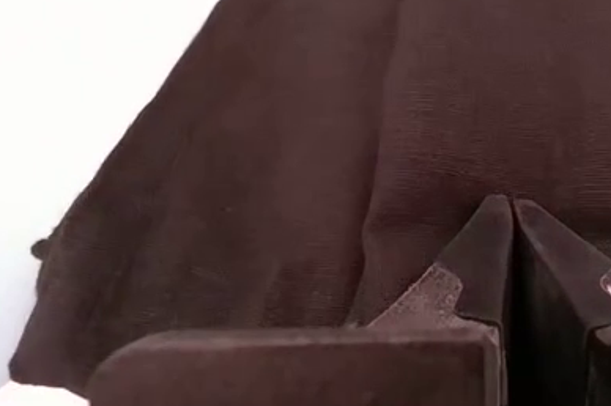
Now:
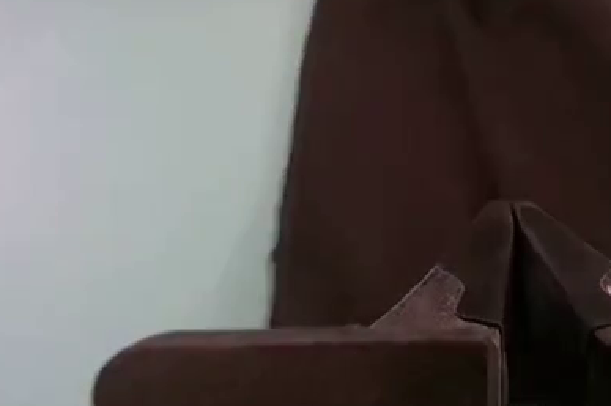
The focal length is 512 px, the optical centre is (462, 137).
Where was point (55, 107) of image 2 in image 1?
out of view
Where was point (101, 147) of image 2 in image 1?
out of view
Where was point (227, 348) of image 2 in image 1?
on the gripper
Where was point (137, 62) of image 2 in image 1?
out of view
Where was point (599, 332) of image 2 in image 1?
on the gripper
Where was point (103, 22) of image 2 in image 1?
out of view
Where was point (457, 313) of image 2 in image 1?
on the gripper
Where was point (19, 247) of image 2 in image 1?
out of view
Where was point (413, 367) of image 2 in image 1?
on the gripper
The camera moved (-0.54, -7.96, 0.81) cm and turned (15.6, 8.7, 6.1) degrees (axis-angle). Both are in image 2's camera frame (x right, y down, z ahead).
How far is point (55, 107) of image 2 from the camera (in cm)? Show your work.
Match in image 1: out of view, so can't triangulate
Depth by eye ≈ 19.2 cm
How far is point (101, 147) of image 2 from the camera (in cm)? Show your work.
Match in image 1: out of view, so can't triangulate
Depth by eye ≈ 17.9 cm
